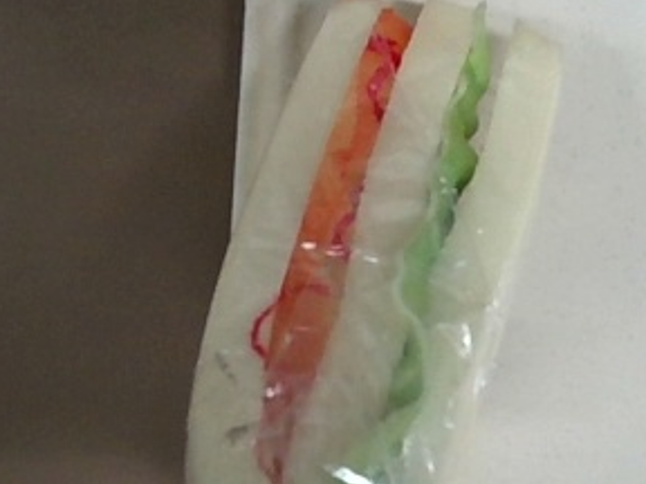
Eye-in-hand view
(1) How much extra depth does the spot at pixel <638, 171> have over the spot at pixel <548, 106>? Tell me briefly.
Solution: 0.038 metres farther.
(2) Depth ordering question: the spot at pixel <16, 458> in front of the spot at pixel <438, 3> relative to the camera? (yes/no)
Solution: No.
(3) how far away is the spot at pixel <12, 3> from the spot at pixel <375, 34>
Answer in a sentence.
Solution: They're about 0.090 metres apart.
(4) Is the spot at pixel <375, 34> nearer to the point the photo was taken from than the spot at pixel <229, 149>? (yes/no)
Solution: Yes.
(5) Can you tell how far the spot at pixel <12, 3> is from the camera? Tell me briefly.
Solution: Approximately 0.214 metres.
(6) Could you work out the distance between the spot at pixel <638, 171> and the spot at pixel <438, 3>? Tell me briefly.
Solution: About 0.071 metres.
